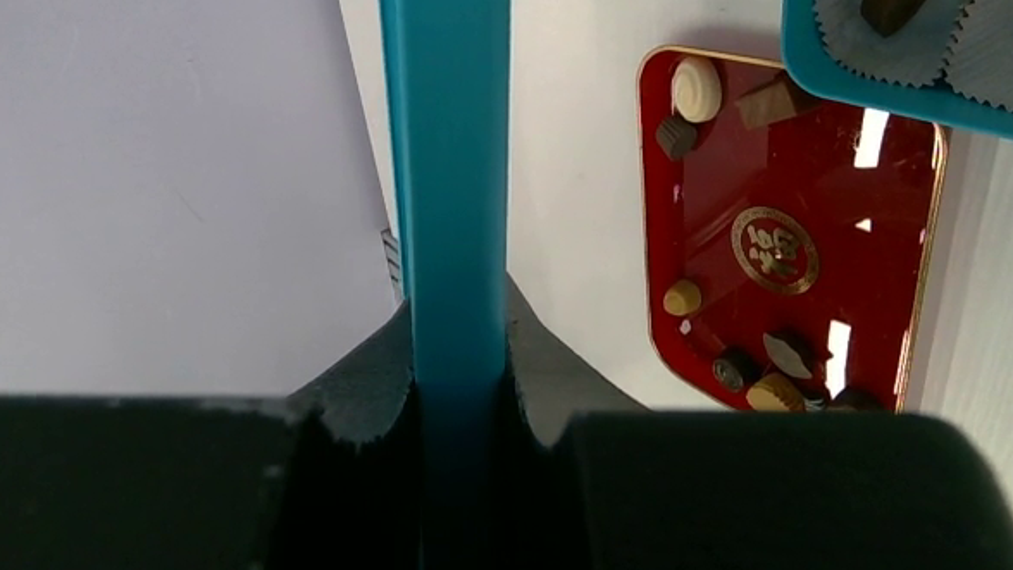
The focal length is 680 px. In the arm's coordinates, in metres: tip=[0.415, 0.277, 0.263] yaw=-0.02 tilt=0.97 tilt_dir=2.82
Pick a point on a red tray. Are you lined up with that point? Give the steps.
Red tray: pixel (784, 181)
Going straight down, the gripper lands at: (936, 44)
Error right in the image ≈ -0.054 m
Error up in the image ≈ -0.106 m
Image right, in the arm's axes = (cos(yaw), sin(yaw)) = (cos(-0.02), sin(-0.02)) = (1.000, -0.020)
Image up, in the arm's axes = (-sin(yaw), cos(yaw)) = (0.020, 1.000)
Move = error right · image right + error up · image up = -0.054 · (1.000, -0.020) + (-0.106) · (0.020, 1.000) = (-0.056, -0.105) m
Goal = tip + move = (0.415, 0.277) + (-0.056, -0.105) = (0.359, 0.172) m
Distance to move = √((-0.056)² + (-0.105)²) = 0.119 m
Lined up (within 0.02 m)? 0.119 ≥ 0.02, so no
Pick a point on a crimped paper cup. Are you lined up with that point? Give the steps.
Crimped paper cup: pixel (908, 59)
Going straight down, the gripper lands at: (936, 44)
Error right in the image ≈ -0.012 m
Error up in the image ≈ -0.013 m
Image right, in the arm's axes = (cos(yaw), sin(yaw)) = (cos(-0.02), sin(-0.02)) = (1.000, -0.020)
Image up, in the arm's axes = (-sin(yaw), cos(yaw)) = (0.020, 1.000)
Move = error right · image right + error up · image up = -0.012 · (1.000, -0.020) + (-0.013) · (0.020, 1.000) = (-0.012, -0.013) m
Goal = tip + move = (0.415, 0.277) + (-0.012, -0.013) = (0.403, 0.264) m
Distance to move = √((-0.012)² + (-0.013)²) = 0.018 m
Lined up (within 0.02 m)? 0.018 < 0.02, so yes
